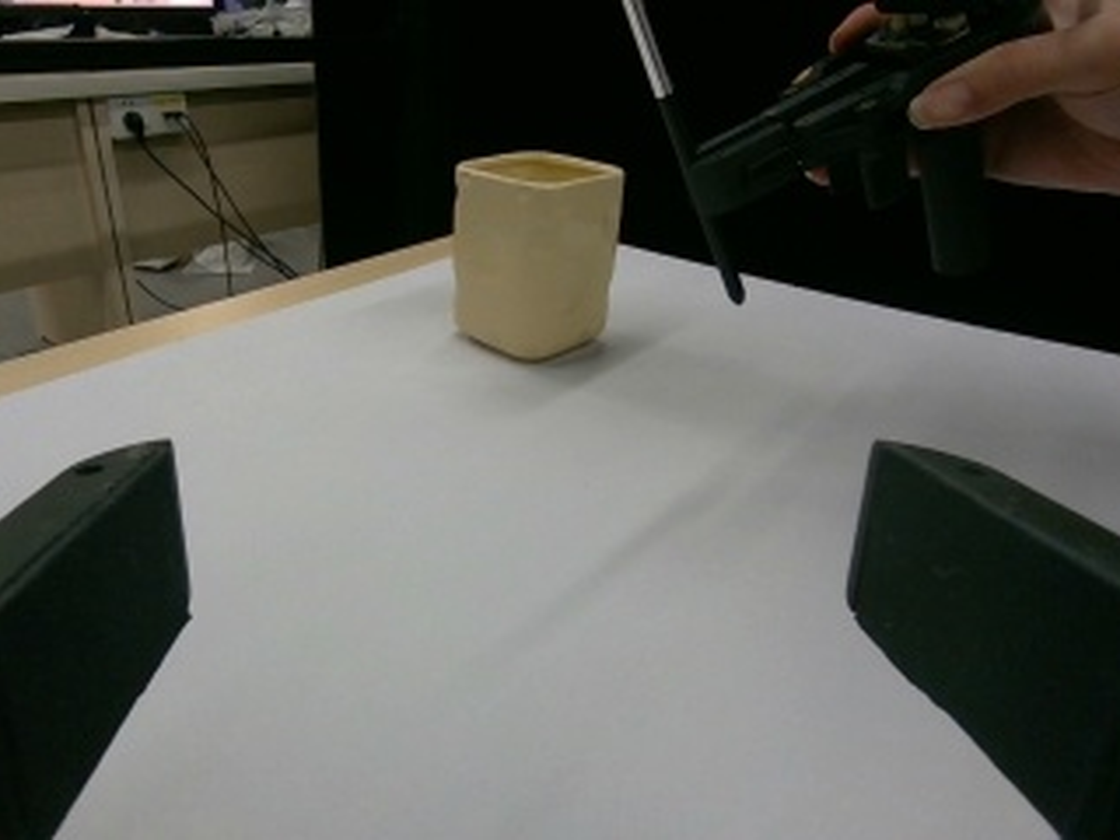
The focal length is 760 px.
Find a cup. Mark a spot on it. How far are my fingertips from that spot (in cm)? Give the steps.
Where the fingertips would meet: at (522, 470), depth: about 11.4 cm
Cup: at (537, 204), depth: about 42.8 cm
Forward = object depth - fingertip depth = 42.8 - 11.4 = 31.4 cm
Right of the fingertips: about 3.5 cm
Down from the fingertips: about -12.9 cm
Straight-line distance = sqrt(forward^2 + right^2 + down^2) = sqrt(31.4^2 + 3.5^2 + (-12.9)^2) = 34.1 cm
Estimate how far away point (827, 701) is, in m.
0.255
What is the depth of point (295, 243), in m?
1.898
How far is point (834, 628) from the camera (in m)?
0.286
